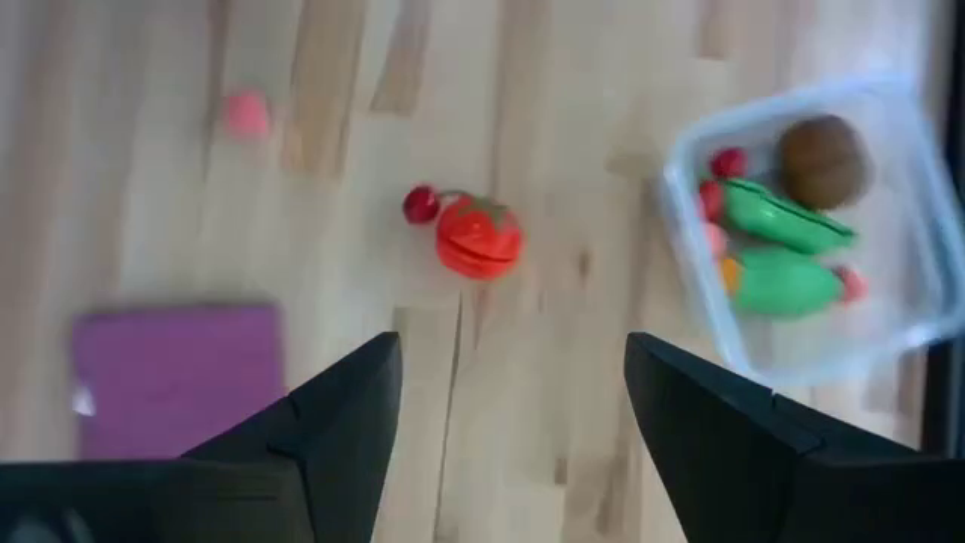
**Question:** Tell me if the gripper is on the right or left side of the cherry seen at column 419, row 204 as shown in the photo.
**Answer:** right

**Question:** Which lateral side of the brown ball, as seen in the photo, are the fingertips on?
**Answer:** left

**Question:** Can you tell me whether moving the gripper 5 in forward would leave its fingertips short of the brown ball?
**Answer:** yep

